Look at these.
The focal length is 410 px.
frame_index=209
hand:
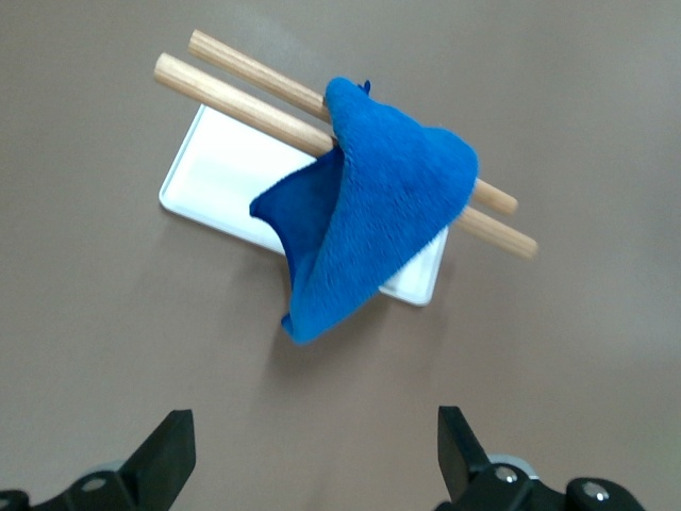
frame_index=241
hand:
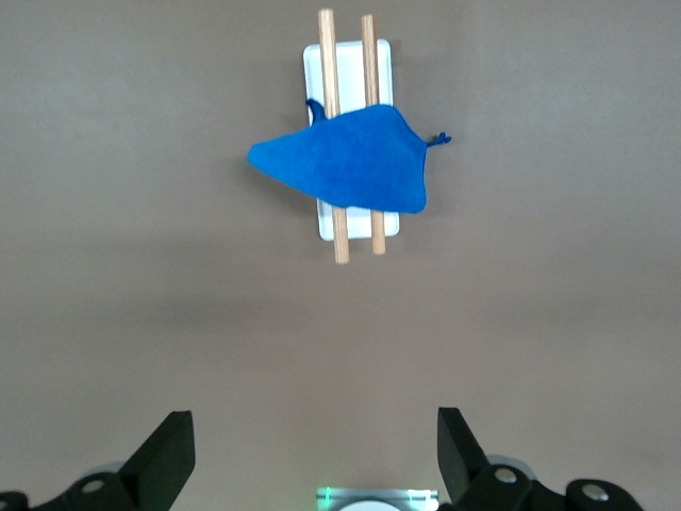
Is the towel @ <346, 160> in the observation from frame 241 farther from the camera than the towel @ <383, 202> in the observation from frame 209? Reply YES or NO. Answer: YES
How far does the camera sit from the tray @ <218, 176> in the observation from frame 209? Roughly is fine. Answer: ~34 cm
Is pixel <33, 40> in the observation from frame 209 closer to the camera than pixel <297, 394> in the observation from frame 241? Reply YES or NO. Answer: YES
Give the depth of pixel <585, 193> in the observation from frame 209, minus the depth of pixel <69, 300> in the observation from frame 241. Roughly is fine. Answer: -13 cm
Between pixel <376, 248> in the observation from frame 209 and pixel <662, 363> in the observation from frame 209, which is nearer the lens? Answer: pixel <376, 248> in the observation from frame 209
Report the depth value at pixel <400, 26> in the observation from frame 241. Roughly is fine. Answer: ~50 cm
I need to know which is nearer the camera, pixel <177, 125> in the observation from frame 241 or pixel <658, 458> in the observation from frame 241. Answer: pixel <177, 125> in the observation from frame 241
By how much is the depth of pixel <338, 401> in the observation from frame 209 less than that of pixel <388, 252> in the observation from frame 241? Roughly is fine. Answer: 23 cm
